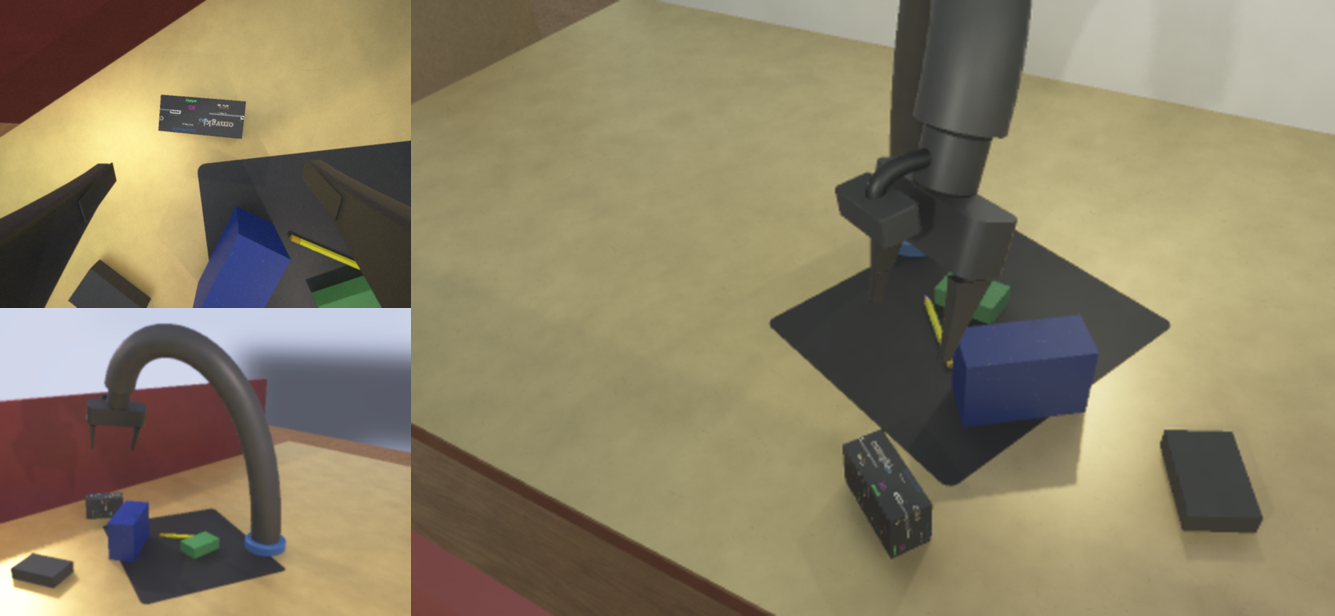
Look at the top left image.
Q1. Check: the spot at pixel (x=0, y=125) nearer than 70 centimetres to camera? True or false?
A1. false

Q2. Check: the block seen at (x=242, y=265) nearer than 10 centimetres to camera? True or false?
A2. false

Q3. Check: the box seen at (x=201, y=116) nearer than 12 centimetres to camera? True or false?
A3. false

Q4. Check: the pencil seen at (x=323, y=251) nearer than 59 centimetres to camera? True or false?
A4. true

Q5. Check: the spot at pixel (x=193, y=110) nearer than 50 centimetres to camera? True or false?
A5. true

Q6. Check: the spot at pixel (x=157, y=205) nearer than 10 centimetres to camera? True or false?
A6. false

